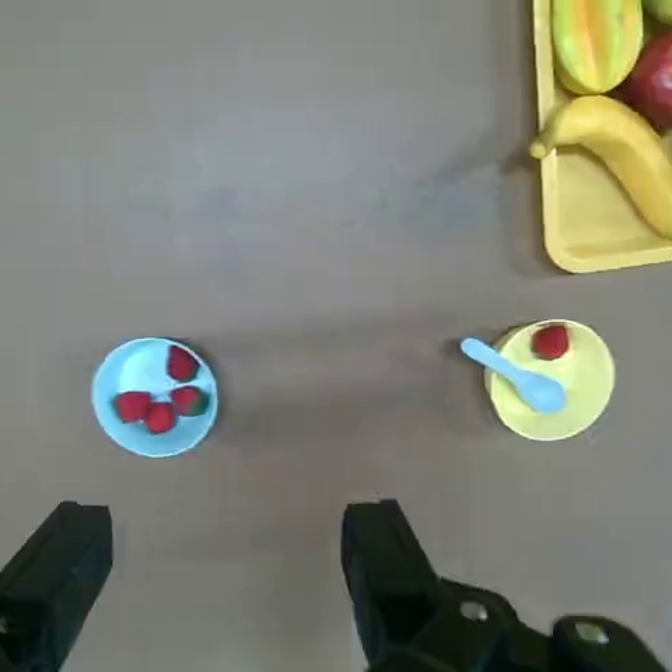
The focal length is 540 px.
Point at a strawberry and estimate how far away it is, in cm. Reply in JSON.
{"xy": [550, 342], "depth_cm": 52.0}
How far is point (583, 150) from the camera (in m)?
0.518
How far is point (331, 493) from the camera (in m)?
0.588
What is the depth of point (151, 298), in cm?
55.2
